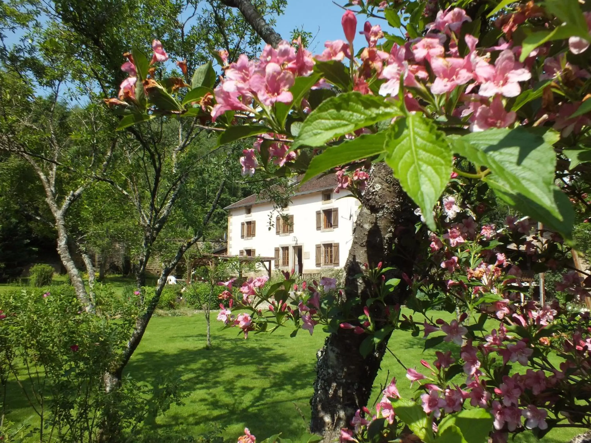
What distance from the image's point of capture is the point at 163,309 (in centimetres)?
1587

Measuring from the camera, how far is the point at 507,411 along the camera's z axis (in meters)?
1.10

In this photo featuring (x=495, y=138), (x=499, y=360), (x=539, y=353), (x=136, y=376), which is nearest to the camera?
(x=495, y=138)

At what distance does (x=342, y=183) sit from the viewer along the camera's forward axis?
6.18 feet

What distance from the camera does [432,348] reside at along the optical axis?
8.49 m

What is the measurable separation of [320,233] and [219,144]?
2137cm

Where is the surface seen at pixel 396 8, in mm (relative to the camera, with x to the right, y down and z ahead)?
(373, -784, 1419)

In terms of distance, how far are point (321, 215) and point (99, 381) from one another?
18.7 metres

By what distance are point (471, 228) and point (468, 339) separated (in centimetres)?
53

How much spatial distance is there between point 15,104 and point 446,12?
6.99 meters

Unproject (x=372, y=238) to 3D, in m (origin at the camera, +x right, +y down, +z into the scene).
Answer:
(0.29, 0.07, 1.44)

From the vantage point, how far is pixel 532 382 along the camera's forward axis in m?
1.18

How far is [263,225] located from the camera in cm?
2494

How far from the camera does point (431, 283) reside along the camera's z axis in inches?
64.7

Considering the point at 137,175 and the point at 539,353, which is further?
the point at 137,175

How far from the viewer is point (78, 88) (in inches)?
210

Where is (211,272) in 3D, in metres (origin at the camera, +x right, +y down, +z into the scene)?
(-2.26, 1.39, 10.38)

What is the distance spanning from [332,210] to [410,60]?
20.9 metres

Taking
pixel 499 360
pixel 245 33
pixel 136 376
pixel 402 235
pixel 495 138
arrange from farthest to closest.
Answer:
pixel 136 376, pixel 245 33, pixel 499 360, pixel 402 235, pixel 495 138

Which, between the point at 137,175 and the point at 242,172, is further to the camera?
the point at 137,175

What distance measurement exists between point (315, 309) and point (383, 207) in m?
0.46

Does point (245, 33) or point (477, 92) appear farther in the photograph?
point (245, 33)

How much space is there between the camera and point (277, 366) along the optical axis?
788 centimetres
